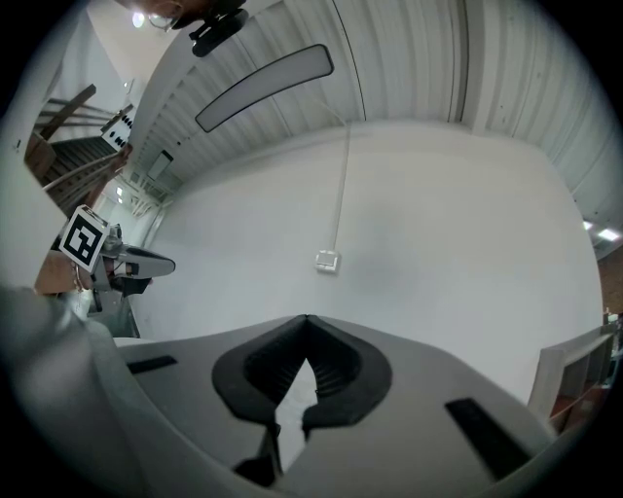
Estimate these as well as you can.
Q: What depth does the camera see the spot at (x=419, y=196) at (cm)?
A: 56.9
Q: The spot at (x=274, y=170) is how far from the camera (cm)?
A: 109.4
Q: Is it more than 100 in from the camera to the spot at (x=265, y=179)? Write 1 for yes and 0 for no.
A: 0
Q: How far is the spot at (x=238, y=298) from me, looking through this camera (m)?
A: 0.697
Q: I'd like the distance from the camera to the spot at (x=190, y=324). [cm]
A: 75.5
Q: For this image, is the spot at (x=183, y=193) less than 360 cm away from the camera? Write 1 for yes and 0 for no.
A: 1
